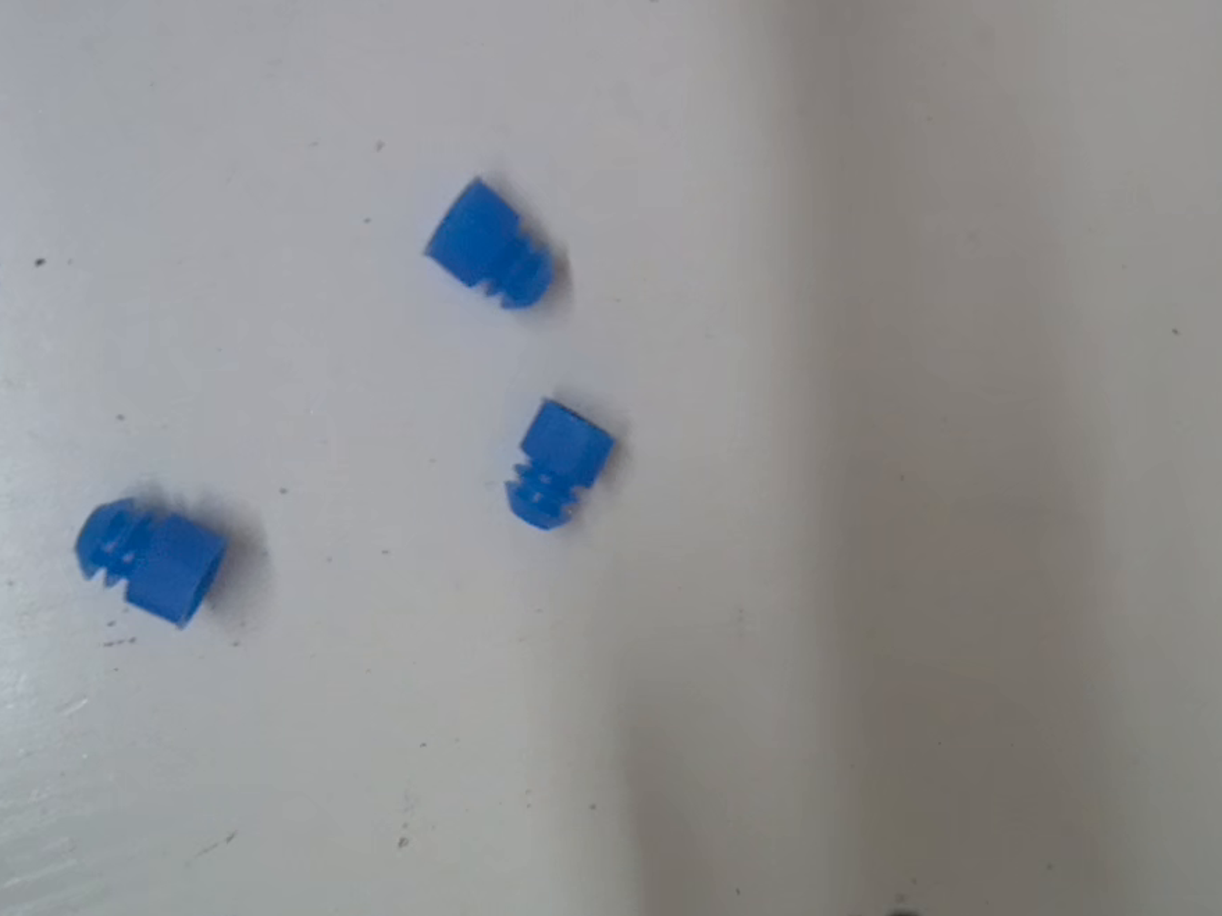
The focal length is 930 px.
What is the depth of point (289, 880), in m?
0.178
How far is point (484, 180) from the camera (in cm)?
17.7
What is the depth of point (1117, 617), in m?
0.226
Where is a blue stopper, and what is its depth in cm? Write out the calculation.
Location: (143, 548)
Edges: (83, 523), (209, 586)
Span in pixels = sqrt((209 - 83)^2 + (586 - 523)^2) = 141 px
Actual span: about 2.2 cm
Depth = focal length * actual span / span in pixels = 930 * 2.2 / 141 = 14.5 cm
